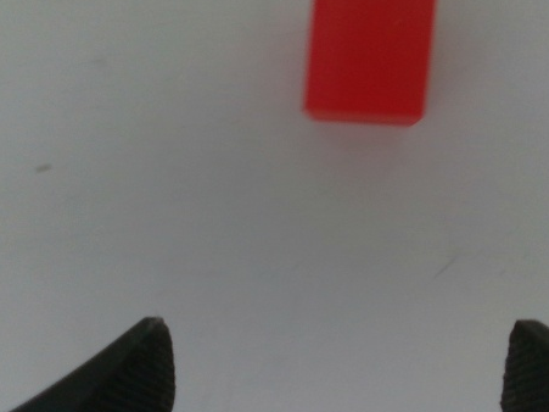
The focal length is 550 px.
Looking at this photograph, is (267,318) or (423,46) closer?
(423,46)

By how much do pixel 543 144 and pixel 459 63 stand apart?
56 millimetres

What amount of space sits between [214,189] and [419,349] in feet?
0.43

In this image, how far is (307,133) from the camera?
27.1 centimetres

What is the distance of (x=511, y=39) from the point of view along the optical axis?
0.26 meters

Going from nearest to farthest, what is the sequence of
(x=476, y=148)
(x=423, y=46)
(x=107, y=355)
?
(x=107, y=355)
(x=423, y=46)
(x=476, y=148)

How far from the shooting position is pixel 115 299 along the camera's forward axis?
290mm

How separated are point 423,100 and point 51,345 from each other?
22.4cm

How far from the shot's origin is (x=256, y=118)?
27.4 cm

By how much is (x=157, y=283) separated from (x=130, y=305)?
0.02 metres

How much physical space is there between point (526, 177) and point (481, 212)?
1.06 inches

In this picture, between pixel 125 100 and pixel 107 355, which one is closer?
pixel 107 355

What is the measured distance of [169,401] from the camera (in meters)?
0.12

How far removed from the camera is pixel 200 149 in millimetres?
278

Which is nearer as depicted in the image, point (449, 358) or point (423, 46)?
point (423, 46)

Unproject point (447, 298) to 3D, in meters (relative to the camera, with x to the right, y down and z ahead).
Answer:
(0.086, 0.046, 0.269)

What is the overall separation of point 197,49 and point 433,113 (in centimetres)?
11.9

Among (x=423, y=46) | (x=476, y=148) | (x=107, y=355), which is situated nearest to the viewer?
(x=107, y=355)

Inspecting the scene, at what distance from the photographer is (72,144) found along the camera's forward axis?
11.27 inches

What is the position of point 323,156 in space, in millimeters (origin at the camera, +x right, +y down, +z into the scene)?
(24, -24, 271)

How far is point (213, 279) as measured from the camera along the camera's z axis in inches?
11.13

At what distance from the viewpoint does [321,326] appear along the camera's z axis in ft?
0.91

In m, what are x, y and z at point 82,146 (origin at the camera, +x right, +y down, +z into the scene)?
(-0.097, -0.030, 0.286)
